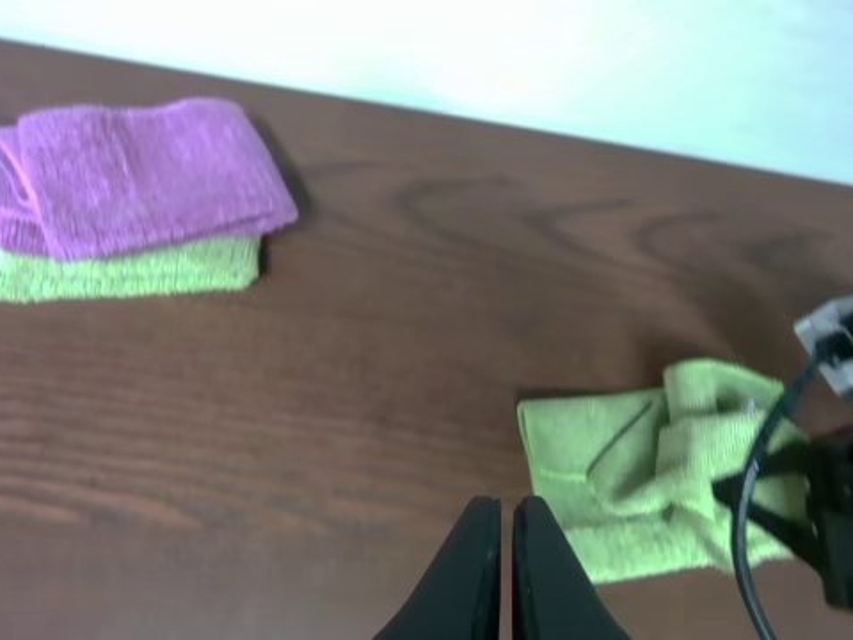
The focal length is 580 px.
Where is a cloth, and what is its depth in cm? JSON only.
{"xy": [631, 452], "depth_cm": 38.6}
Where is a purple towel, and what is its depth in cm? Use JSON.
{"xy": [102, 184], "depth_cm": 33.1}
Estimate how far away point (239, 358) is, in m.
0.374
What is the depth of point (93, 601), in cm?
30.2
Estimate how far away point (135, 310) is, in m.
0.374
